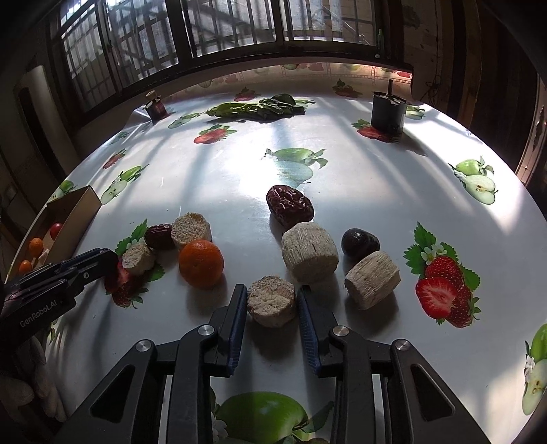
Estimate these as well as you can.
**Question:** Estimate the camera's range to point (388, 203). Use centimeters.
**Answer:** Approx. 17.0 cm.

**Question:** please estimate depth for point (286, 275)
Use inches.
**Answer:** Approx. 5.5 in.

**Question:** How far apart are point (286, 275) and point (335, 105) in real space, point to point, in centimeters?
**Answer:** Approx. 39.5 cm.

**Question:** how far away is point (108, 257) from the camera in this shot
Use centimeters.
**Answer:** Approx. 14.1 cm.

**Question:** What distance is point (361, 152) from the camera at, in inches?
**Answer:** Approx. 9.1 in.

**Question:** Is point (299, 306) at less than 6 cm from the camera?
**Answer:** No.

